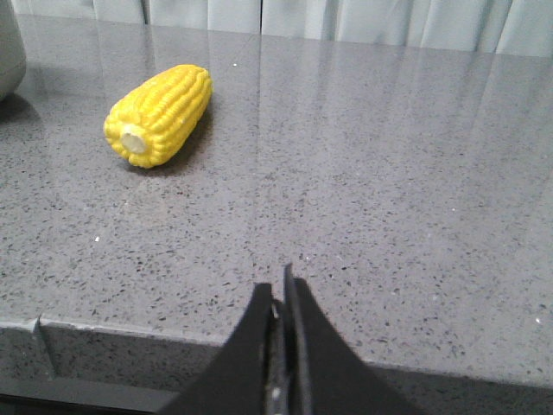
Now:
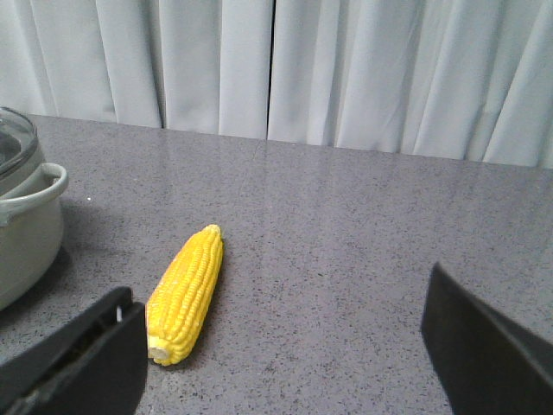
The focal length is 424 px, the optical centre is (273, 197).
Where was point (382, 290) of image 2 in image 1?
[396, 128]
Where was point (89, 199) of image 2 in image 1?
[61, 63]
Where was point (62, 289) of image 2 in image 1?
[23, 119]
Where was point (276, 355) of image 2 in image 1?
[277, 169]
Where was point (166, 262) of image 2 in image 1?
hidden
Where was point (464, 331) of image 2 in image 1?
on the gripper
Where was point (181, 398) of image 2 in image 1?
[162, 195]
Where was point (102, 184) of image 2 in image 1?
[76, 55]
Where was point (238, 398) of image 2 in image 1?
[233, 197]
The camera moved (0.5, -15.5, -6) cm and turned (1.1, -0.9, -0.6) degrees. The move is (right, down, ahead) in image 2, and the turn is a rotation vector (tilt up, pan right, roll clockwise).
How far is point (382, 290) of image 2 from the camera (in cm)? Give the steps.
In image 1: (396, 128)
Lens distortion: small
Without the rotation = (396, 128) rotated by (-1.1, 0.9, 0.6) degrees = (404, 137)
Disparity in y = 137 - 290 = -153 px
Pixels from centre = 137 - 197 = -60 px
Depth = (focal length * move down - pixels from centre * move ahead) / disparity = (424 * (-15.5) - (-60) * (-6)) / (-153) = (-6572 - 360) / (-153) = -6932 / (-153) = 45.3 cm
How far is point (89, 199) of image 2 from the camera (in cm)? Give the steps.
In image 1: (61, 63)
Lens distortion: small
Without the rotation = (61, 63) rotated by (-1.1, 0.9, 0.6) degrees = (72, 71)
Disparity in y = 71 - 199 = -128 px
Pixels from centre = 71 - 197 = -126 px
Depth = (focal length * move down - pixels from centre * move ahead) / disparity = (424 * (-15.5) - (-126) * (-6)) / (-128) = (-6572 - 756) / (-128) = -7328 / (-128) = 57.2 cm
